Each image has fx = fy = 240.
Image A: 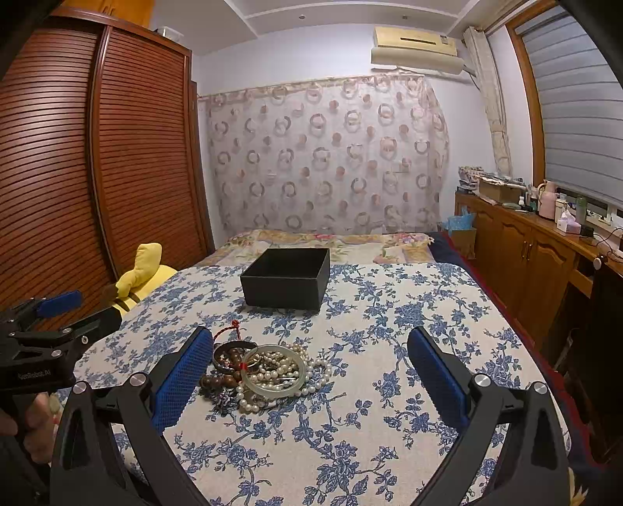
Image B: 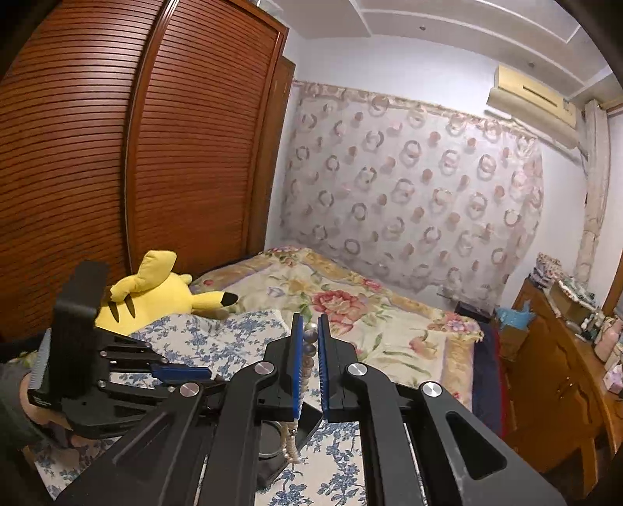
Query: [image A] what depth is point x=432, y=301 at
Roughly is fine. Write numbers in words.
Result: thirty-six centimetres
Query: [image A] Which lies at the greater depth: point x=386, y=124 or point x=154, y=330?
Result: point x=386, y=124
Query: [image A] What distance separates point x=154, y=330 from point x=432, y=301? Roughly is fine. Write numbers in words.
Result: forty-seven centimetres
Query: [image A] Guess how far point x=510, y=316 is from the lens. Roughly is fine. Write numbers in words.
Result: one hundred twelve centimetres
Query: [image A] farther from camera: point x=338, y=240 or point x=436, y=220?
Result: point x=436, y=220
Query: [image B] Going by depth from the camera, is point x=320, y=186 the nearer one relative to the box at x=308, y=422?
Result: no
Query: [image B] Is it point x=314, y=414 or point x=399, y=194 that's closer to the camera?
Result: point x=314, y=414
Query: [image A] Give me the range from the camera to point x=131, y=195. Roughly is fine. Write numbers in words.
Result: eighty-two centimetres
